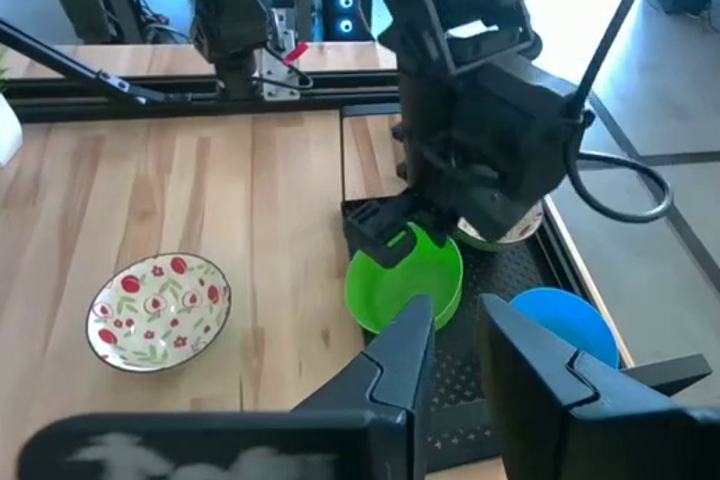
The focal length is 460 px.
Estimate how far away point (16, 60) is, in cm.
66.6
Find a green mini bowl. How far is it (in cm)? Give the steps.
Location: (383, 288)
Edge pixels: (347, 280), (462, 275)
Span in the image = √((462 - 347)² + (280 - 275)²) = 115 px
Real span ≈ 11.6 cm
Distance = focal length · real span / span in the image = 460 · 11.6 / 115 = 46.4 cm
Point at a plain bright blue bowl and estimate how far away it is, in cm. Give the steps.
Location: (550, 306)
Edge pixels: (526, 290), (616, 346)
Span in the image = √((616 - 526)² + (346 - 290)²) = 106 px
Real span ≈ 9.8 cm
Distance = focal length · real span / span in the image = 460 · 9.8 / 106 = 42.5 cm
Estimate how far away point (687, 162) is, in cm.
208.5
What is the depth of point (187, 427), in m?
0.035
